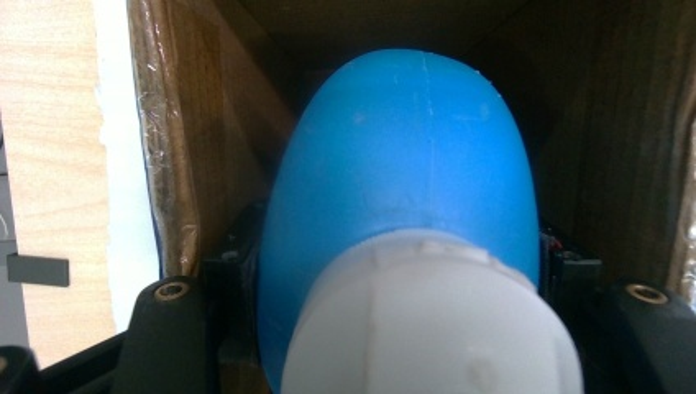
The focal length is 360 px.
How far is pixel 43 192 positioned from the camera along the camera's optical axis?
0.838 feet

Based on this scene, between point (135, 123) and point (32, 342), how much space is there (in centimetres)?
19.6

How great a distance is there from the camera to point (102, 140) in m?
0.239

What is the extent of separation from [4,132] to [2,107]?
0.67 inches

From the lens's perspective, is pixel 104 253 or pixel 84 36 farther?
pixel 104 253

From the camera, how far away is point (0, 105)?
0.248 meters

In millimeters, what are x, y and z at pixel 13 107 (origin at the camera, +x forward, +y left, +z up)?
(247, 233, 63)

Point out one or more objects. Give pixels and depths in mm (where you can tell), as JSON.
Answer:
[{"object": "blue-and-white bottle", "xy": [402, 204], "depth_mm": 65}, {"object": "matt white cap", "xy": [427, 327]}]

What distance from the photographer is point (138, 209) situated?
24.3 centimetres

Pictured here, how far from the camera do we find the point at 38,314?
271mm

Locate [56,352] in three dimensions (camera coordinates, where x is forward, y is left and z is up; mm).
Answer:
(275, 227, -120)

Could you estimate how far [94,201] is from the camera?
254 mm

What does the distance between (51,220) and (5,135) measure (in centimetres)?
6.7

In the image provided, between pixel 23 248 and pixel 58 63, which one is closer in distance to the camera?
pixel 58 63

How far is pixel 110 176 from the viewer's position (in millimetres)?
242

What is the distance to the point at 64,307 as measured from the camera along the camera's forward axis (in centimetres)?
26.9

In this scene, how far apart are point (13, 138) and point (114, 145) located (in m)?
0.081
